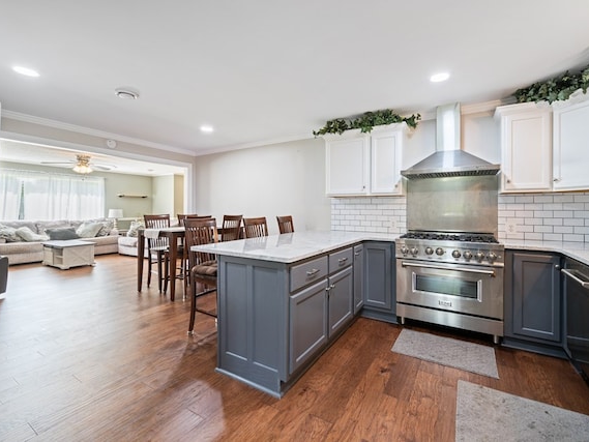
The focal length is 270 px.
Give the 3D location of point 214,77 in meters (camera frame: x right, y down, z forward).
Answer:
(-0.73, -1.32, 2.55)

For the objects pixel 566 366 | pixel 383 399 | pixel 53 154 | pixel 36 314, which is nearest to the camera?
pixel 383 399

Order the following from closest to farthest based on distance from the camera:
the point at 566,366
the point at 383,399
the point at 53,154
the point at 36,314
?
the point at 383,399
the point at 566,366
the point at 36,314
the point at 53,154

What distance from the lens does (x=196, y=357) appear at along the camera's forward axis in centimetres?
236

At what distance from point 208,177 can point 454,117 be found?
448 centimetres

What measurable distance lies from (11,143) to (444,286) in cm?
786

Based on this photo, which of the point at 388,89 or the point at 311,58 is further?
the point at 388,89

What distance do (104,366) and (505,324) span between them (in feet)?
11.4

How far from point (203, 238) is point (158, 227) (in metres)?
2.30

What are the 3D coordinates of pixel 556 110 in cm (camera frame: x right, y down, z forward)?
(239, -101, 240)

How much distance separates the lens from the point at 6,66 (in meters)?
2.43

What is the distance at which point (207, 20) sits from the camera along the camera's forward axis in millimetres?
1772

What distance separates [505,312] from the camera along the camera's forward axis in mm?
2443

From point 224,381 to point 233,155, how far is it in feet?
13.5

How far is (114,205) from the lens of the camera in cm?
960

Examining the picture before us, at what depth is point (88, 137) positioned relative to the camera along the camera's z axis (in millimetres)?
4292

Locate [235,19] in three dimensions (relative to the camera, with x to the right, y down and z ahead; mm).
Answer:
(-371, -1284, 1759)

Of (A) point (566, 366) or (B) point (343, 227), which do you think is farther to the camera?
(B) point (343, 227)

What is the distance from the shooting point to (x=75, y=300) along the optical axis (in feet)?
12.6

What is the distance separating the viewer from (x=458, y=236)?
2955 mm

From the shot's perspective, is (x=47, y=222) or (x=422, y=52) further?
(x=47, y=222)

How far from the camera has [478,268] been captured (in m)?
2.51

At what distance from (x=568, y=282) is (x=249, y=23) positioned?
3053 millimetres
